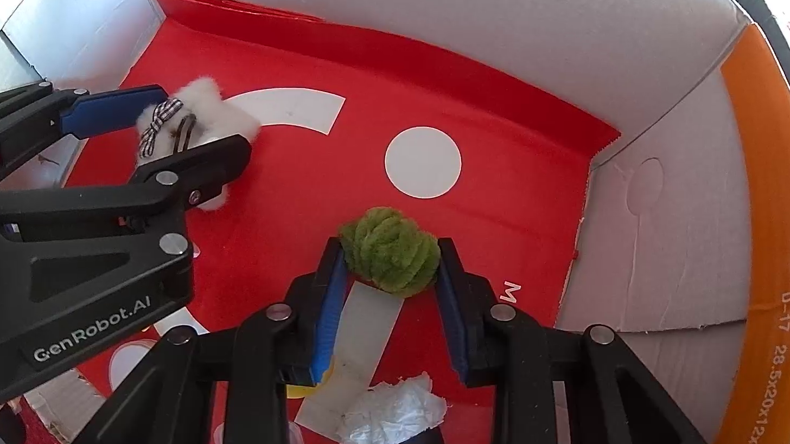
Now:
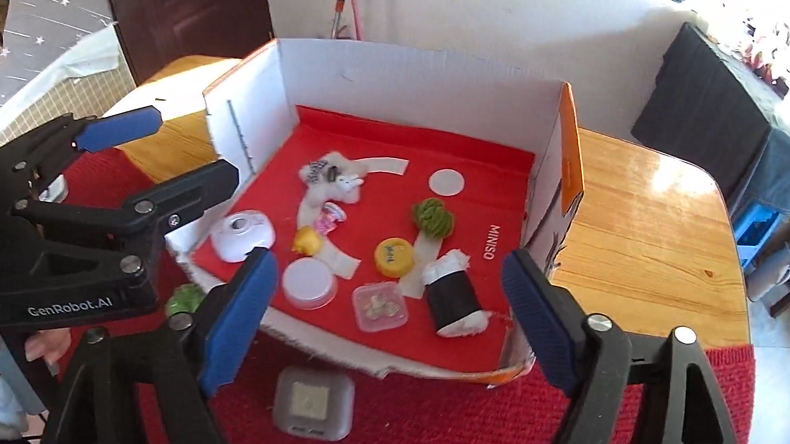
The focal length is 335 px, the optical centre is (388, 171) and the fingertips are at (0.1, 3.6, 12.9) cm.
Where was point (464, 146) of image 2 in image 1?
[466, 79]
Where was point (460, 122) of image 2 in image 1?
[459, 27]
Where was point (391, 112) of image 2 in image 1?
out of view
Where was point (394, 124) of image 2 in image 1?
[321, 20]
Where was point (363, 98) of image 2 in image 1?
out of view
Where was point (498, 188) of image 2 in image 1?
[529, 187]
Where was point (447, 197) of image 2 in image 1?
[422, 200]
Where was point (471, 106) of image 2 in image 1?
out of view
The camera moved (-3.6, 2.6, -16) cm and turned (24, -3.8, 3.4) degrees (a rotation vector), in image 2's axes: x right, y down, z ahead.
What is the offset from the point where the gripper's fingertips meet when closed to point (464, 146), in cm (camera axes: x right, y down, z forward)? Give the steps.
In image 1: (466, 79)
Lens distortion: too large to triangulate
Depth: about 30.7 cm
Right of the camera: about 7.1 cm
Down from the camera: about -2.4 cm
From the fingertips = (right, down, depth) - fingertips = (7.1, -2.4, 30.7) - (0.1, 3.6, 12.9) = (7.0, -6.0, 17.8) cm
If I closed now, would that point be between the fingertips? no
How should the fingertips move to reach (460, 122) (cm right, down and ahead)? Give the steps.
In image 1: (459, 27)
Lens distortion: too large to triangulate
Depth: about 29.7 cm
Right of the camera = (x - centre x) * depth / focal length = (460 - 388) * 29.7 / 335 = 6.4 cm
Down from the camera = (y - centre y) * depth / focal length = (122 - 171) * 29.7 / 335 = -4.3 cm
From the fingertips = (right, down, depth) - fingertips = (6.4, -4.3, 29.7) - (0.1, 3.6, 12.9) = (6.3, -7.9, 16.8) cm
If I closed now, would that point be between the fingertips? no
